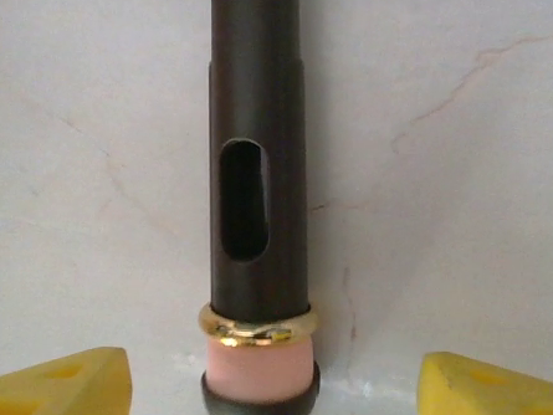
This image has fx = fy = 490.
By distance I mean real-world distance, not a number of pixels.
How far are the spot at pixel (206, 65) and the spot at pixel (383, 382) from each other?
Answer: about 9.8 cm
How far away from the viewer does the spot at pixel (383, 382) sit?
Answer: about 12.9 cm
What's the depth of the spot at pixel (358, 5) in this frame?
Answer: about 12.0 cm
